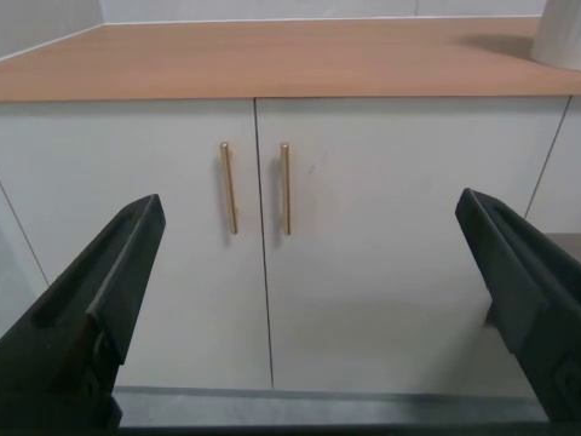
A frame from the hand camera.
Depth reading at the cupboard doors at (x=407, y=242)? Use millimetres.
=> 601
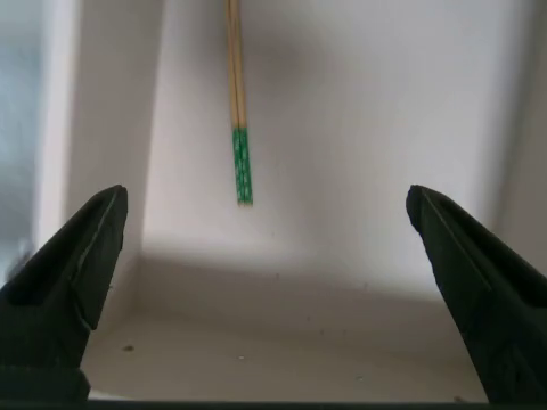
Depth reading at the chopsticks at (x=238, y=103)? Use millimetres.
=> 349
